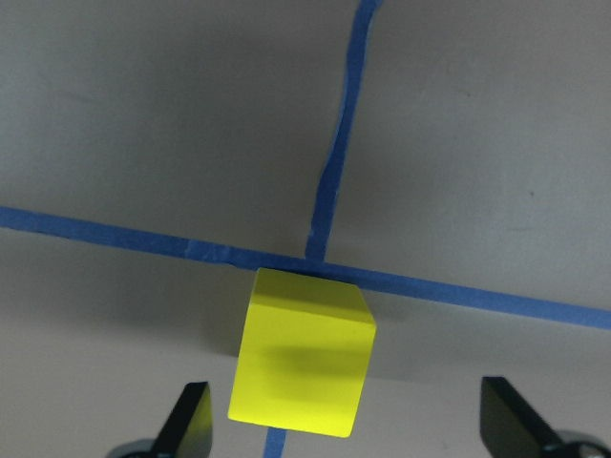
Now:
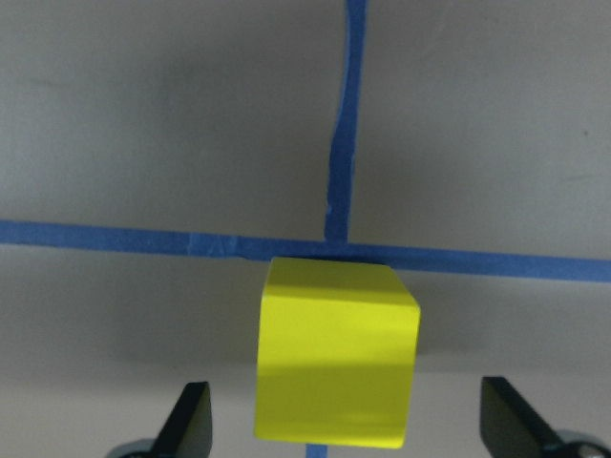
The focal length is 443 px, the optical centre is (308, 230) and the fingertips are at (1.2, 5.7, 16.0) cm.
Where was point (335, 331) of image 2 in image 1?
[305, 338]
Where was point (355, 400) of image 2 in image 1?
[316, 395]
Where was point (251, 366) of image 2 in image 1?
[232, 359]
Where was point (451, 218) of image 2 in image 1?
[413, 251]
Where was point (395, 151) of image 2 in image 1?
[374, 190]
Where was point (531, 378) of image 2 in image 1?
[464, 390]
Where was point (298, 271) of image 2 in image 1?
[279, 283]
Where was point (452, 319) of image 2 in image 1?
[404, 335]
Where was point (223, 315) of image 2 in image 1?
[210, 312]
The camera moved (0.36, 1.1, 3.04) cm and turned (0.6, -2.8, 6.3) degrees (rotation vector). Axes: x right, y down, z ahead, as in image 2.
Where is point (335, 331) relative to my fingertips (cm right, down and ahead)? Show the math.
Same point in image 1: (305, 338)
Lens distortion: small
Without the rotation = (305, 338) rotated by (-0.6, 2.8, -6.3) degrees = (339, 342)
Disparity in y = 342 − 331 = 11 px
Pixels from centre = 342 − 230 = 112 px
Depth = (focal length × move down − pixels from centre × move ahead) ÷ disparity = (443 × 1.1 − 112 × 3.04) ÷ 11 = (487.3 − 340.48) ÷ 11 = 146.82 ÷ 11 = 13.3 cm
Right of the camera = (x − centre x) × depth ÷ focal length = (335 − 308) × 13.3 ÷ 443 = 0.8 cm
Down from the camera = (y − centre y) × depth ÷ focal length = (331 − 230) × 13.3 ÷ 443 = 3.0 cm
From the fingertips = (right, down, depth) − fingertips = (0.8, 3.0, 13.3) − (1.2, 5.7, 16.0) = (-0.4, -2.7, -2.7) cm
Is that point where the fingertips would close? no
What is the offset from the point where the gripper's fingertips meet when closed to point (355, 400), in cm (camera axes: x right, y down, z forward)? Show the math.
Same point in image 1: (316, 395)
Lens distortion: small
Without the rotation = (316, 395) rotated by (-0.6, 2.8, -6.3) degrees = (356, 398)
Disparity in y = 398 − 400 = -2 px, too small to triangulate
Depth ≈ 14.2 cm
Right of the camera = (x − centre x) × depth ÷ focal length = (355 − 308) × 14.2 ÷ 443 = 1.5 cm
Down from the camera = (y − centre y) × depth ÷ focal length = (400 − 230) × 14.2 ÷ 443 = 5.4 cm
From the fingertips = (right, down, depth) − fingertips = (1.5, 5.4, 14.2) − (1.2, 5.7, 16.0) = (0.3, -0.3, -1.8) cm
Is that point where the fingertips would close? yes
